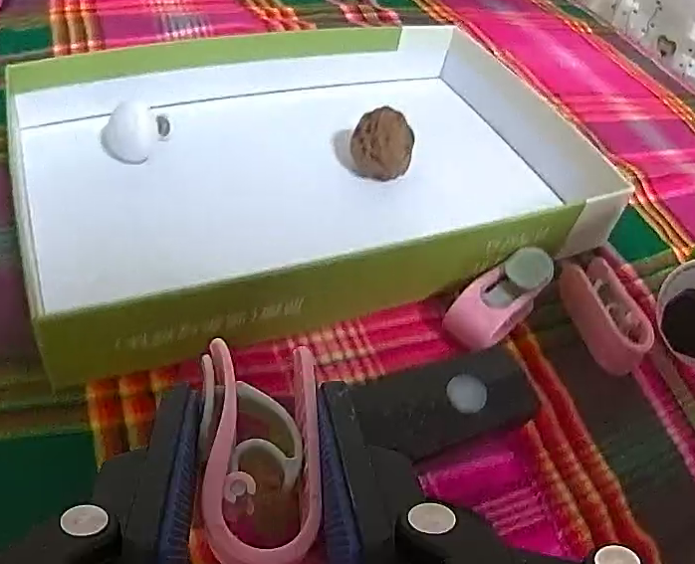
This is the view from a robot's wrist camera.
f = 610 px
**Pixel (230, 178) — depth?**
25.3 cm.

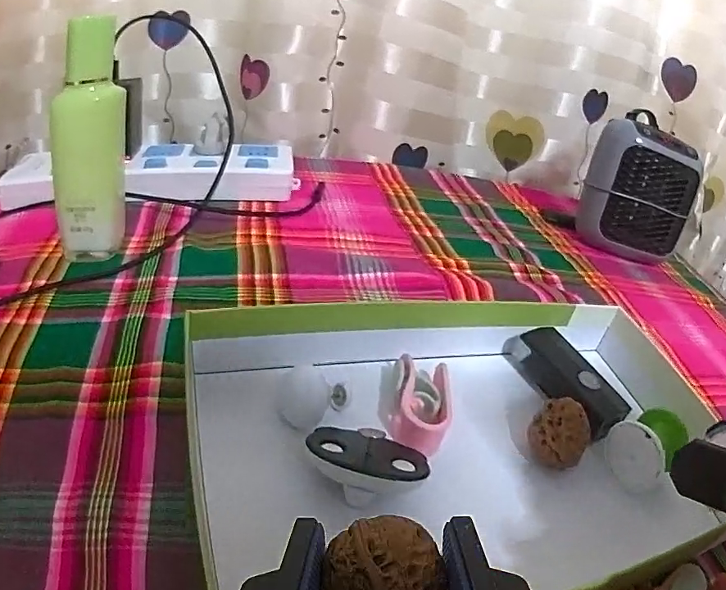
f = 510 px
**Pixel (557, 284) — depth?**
36.6 cm.

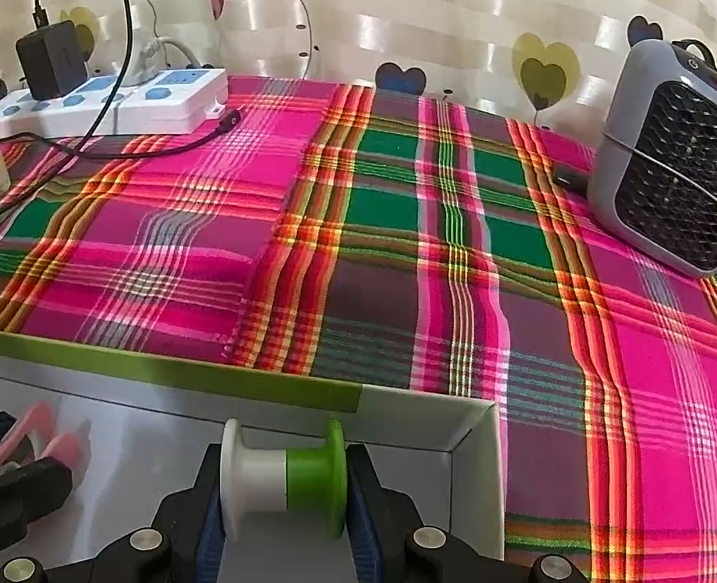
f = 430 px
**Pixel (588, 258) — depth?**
22.1 cm.

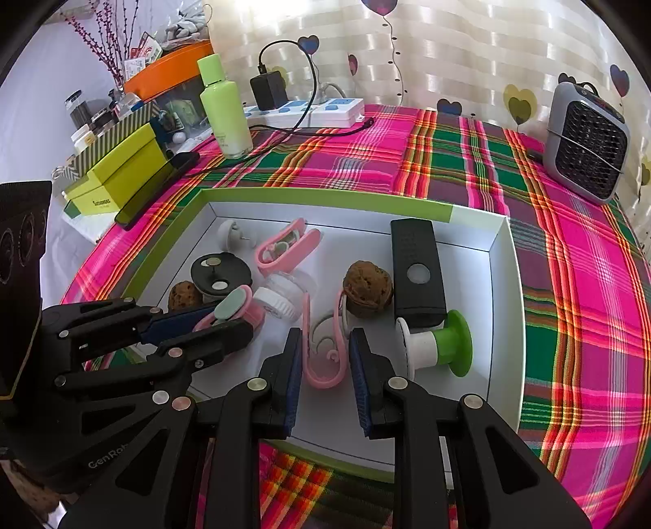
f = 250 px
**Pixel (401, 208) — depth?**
15.0 cm.

